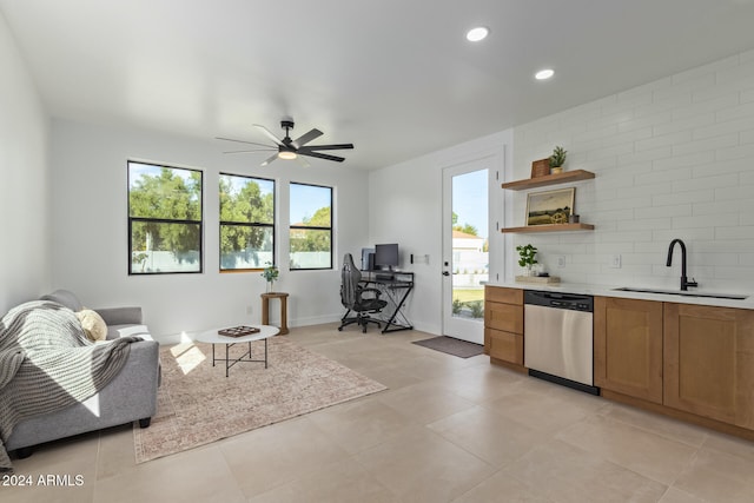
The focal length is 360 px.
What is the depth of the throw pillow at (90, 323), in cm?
297.3
